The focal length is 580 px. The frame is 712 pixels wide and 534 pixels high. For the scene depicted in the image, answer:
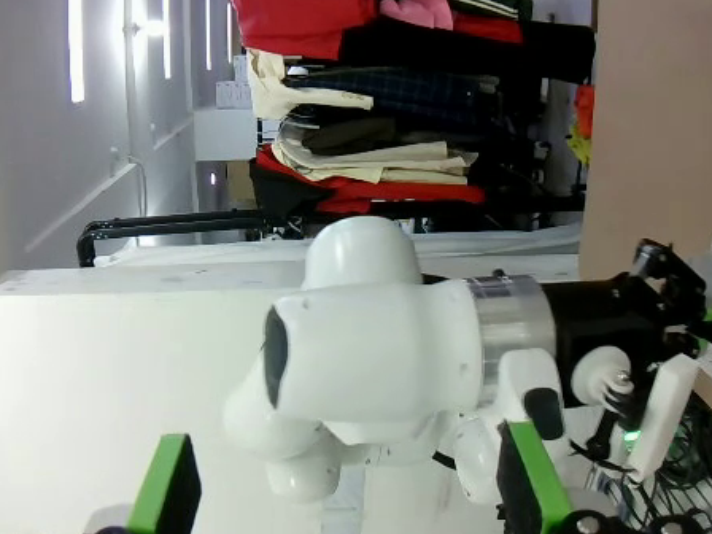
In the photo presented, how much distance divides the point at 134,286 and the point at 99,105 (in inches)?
70.53

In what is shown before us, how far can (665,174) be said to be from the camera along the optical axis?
27.90 inches

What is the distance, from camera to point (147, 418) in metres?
1.966

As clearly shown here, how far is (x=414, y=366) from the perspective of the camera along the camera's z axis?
0.333 m

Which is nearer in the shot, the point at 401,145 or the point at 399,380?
the point at 399,380

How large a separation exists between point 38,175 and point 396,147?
166.1cm

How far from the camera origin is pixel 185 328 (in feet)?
6.123

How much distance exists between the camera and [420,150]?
1882 millimetres

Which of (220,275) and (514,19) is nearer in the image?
(514,19)

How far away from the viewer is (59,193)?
261.0cm

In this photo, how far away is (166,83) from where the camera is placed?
15.303 ft

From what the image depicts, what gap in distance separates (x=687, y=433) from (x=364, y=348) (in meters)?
0.748

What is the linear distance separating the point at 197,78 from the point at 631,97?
5815 millimetres

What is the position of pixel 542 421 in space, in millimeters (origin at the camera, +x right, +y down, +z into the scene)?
(110, 91, 320)

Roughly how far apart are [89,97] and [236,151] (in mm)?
2990

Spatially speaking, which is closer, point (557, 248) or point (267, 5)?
point (267, 5)

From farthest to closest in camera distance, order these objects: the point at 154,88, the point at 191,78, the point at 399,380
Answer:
the point at 191,78, the point at 154,88, the point at 399,380

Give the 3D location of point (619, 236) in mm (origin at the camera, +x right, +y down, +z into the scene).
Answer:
(411, -49, 837)

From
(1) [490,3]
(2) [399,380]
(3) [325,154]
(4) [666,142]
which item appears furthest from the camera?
(3) [325,154]

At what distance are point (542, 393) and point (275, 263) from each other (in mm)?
1837

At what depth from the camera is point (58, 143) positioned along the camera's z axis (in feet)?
8.371

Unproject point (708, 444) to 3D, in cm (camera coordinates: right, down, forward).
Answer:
(55.6, 27.6, 76.0)

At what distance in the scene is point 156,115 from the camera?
444.2 centimetres
